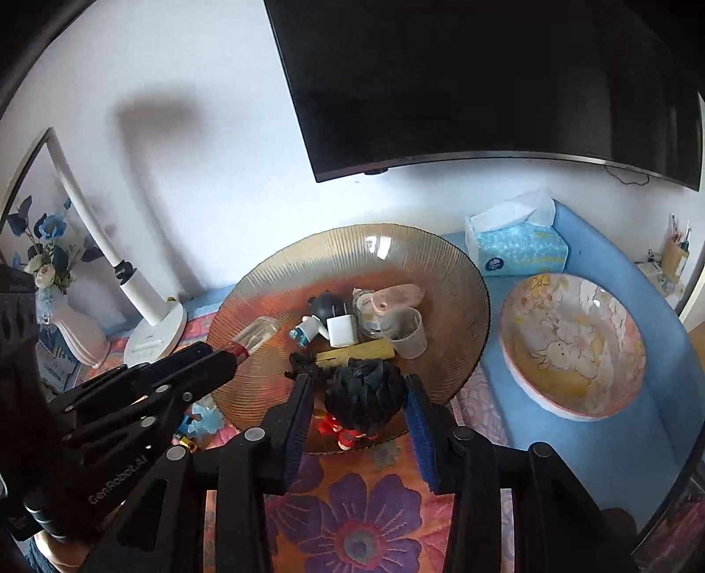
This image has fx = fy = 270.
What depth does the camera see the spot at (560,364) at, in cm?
about 21.6 centimetres
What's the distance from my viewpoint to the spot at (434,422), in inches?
about 3.2 inches
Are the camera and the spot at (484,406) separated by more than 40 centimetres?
no
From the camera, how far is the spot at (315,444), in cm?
about 17.4 centimetres
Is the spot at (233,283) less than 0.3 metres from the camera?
no
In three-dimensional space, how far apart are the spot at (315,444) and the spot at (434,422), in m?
about 0.120 metres
